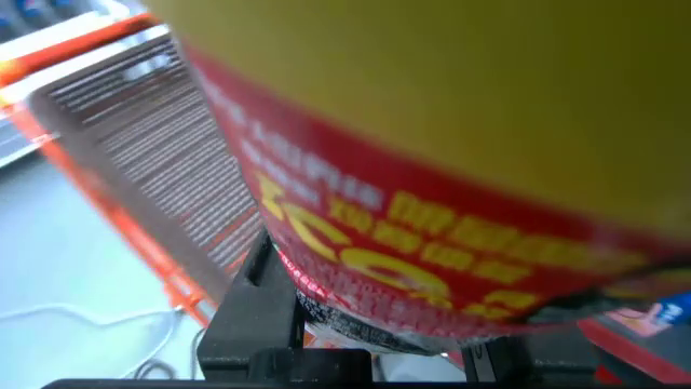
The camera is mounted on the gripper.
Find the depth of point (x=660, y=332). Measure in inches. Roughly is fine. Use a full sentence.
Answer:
The estimated depth of point (x=660, y=332) from the camera is 25 inches.
